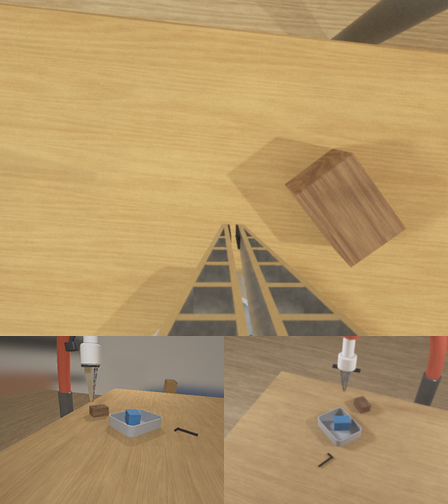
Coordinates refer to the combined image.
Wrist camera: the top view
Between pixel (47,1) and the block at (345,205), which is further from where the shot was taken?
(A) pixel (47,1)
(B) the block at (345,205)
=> A
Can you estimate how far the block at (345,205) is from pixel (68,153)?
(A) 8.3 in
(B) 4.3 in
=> A
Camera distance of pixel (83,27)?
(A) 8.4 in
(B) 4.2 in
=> A
